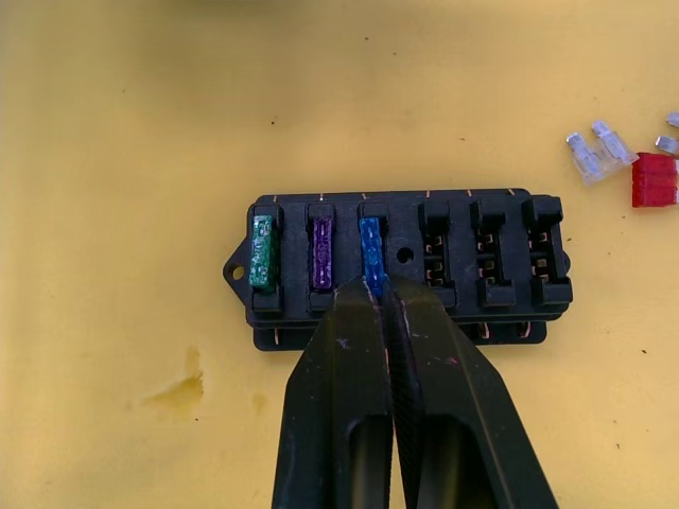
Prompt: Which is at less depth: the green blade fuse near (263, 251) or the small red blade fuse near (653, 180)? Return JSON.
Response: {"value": "green blade fuse"}

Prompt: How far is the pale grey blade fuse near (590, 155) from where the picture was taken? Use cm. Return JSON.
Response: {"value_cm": 15.5}

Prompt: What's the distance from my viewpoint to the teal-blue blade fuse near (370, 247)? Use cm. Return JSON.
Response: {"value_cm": 12.2}

